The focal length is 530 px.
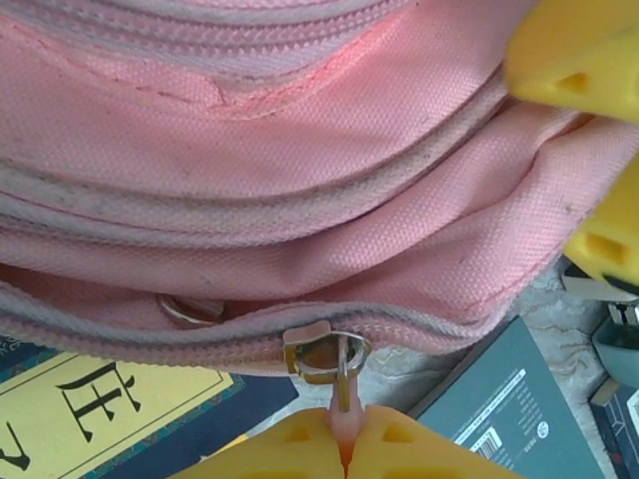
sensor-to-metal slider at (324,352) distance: 82 mm
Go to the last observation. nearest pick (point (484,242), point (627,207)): point (484,242)
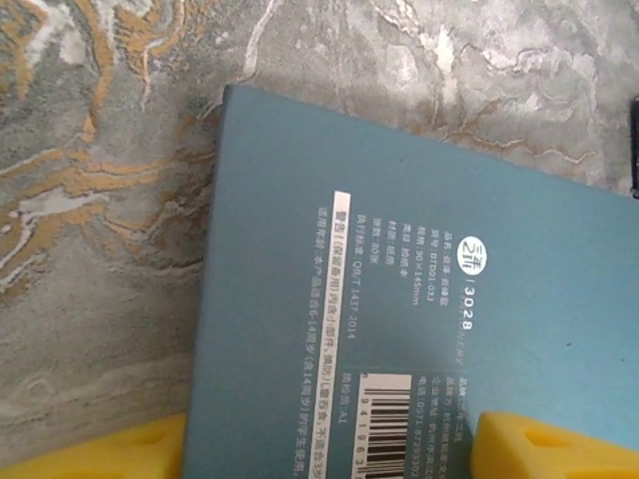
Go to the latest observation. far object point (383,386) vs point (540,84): point (540,84)
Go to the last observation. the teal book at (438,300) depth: 90 mm
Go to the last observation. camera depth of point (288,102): 79 mm
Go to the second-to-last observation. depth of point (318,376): 83 mm
